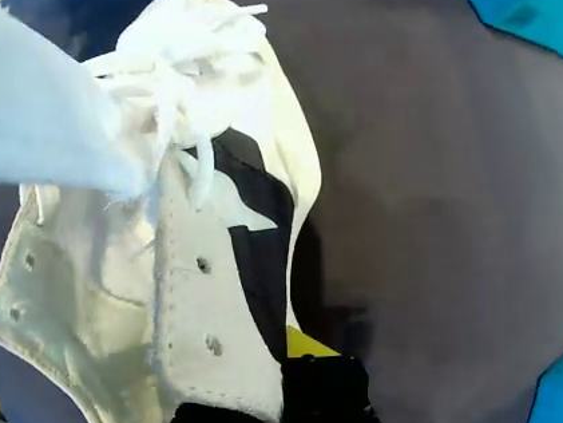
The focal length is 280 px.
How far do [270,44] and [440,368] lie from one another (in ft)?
0.913

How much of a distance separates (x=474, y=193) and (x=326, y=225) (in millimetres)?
123

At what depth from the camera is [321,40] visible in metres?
0.182

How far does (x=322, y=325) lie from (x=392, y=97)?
16.6 centimetres

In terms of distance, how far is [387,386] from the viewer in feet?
0.550

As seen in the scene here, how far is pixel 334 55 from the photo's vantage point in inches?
7.16

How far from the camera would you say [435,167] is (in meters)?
0.180

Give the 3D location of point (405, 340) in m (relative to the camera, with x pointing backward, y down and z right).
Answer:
(-0.171, 0.091, 0.089)

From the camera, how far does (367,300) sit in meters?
0.171

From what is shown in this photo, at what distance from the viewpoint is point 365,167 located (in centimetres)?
17.7

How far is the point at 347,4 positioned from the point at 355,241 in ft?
0.640

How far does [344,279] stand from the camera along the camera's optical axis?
0.172 m

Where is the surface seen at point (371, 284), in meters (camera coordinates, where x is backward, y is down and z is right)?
(-0.172, 0.047, 0.058)

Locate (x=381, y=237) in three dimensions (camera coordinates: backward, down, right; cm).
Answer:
(-17.5, 1.7, 6.5)

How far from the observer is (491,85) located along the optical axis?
19.0cm

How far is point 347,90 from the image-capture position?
0.180m

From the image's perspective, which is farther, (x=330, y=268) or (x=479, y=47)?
(x=479, y=47)

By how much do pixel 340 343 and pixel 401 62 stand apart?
213 mm

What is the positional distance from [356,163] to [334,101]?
0.046 m
